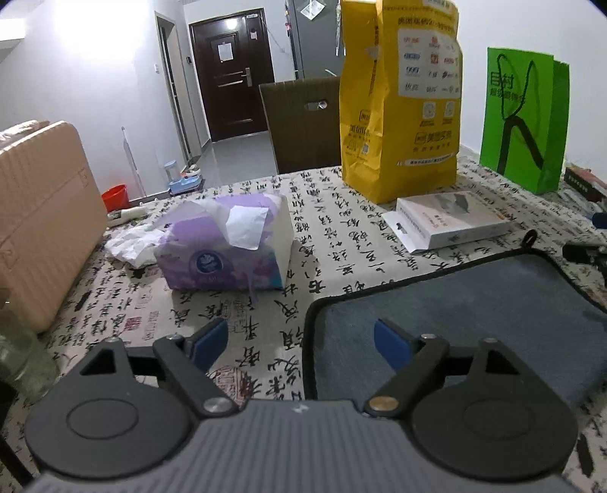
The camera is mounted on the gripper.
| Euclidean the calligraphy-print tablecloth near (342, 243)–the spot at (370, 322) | 133 millimeters |
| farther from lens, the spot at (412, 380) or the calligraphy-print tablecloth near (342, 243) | the calligraphy-print tablecloth near (342, 243) |
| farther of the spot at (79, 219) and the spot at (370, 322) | the spot at (79, 219) |
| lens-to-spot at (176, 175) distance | 2544 millimeters |
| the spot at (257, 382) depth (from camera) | 201 millimeters |
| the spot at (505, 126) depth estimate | 405 millimeters |
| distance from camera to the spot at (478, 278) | 241 millimeters |
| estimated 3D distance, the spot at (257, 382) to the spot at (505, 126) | 591 millimeters |
